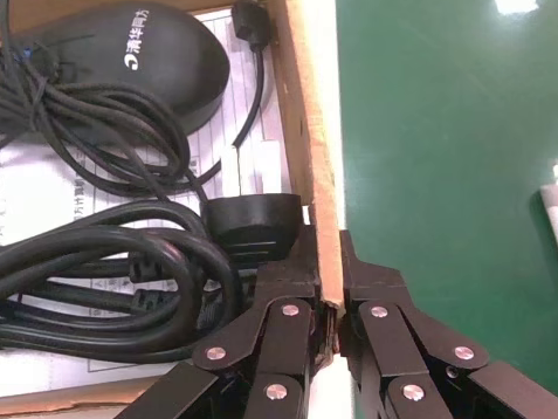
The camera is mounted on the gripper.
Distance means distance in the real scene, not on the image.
Length of the straight line joining the point at (453, 121) and the point at (432, 31)?
21.2cm
In this picture, how far from the camera is the point at (493, 190)?
91.3cm
What's the depth to the point at (453, 121)?
96.5cm
